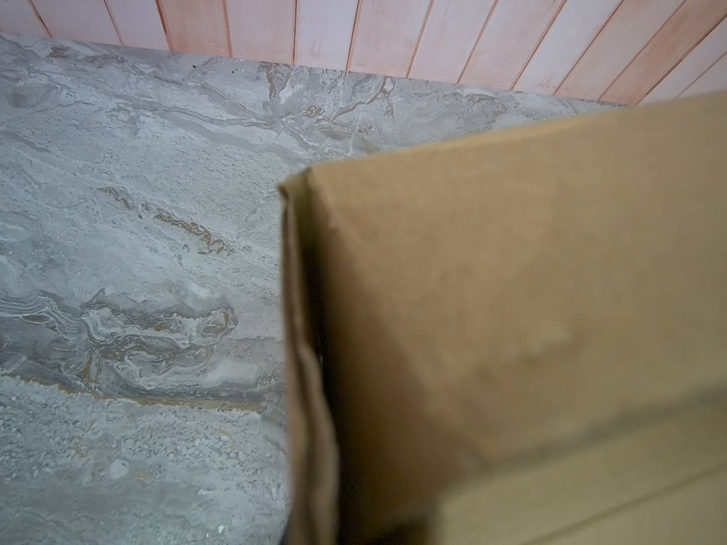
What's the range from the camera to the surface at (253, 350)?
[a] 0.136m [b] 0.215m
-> b
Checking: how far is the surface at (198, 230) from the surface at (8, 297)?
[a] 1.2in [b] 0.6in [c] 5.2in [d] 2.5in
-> c
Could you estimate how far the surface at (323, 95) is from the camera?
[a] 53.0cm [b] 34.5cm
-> b
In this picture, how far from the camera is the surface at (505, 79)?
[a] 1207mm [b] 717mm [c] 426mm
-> c
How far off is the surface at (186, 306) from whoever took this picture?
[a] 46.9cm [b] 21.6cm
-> b
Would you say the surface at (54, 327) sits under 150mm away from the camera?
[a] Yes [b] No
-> b
